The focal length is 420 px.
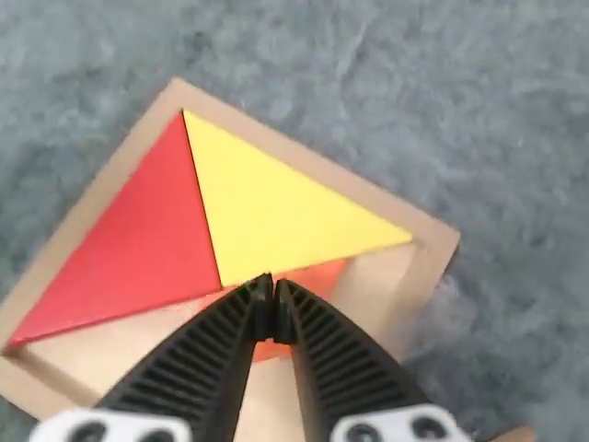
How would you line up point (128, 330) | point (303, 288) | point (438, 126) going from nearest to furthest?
1. point (303, 288)
2. point (128, 330)
3. point (438, 126)

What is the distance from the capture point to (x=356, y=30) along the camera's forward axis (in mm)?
178

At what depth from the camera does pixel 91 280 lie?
0.137m

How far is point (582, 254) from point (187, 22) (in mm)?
182

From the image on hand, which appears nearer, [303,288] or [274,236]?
[303,288]

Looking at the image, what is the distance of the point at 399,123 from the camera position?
0.168 metres

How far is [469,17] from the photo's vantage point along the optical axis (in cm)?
18.2

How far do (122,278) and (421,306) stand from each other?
101 millimetres

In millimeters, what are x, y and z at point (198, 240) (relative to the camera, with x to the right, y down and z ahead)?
(-31, 8, 141)

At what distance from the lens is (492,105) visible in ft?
0.564

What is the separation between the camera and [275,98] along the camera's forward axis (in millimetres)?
169

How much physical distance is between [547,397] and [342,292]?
8.0cm

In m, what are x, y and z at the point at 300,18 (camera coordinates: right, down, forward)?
(0.005, -0.084, 0.179)

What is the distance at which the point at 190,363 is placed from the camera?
88 mm

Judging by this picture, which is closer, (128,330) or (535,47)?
(128,330)

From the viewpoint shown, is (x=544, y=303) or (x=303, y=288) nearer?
(x=303, y=288)

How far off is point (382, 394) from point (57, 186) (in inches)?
5.38

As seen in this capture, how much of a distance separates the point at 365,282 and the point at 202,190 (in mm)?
67

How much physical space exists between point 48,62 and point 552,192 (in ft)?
0.682

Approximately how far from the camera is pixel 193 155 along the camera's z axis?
0.490 feet

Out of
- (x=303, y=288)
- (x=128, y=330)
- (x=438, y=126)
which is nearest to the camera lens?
(x=303, y=288)

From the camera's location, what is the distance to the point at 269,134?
15.4 cm

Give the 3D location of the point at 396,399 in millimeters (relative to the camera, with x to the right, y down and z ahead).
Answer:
(21, 36, 81)
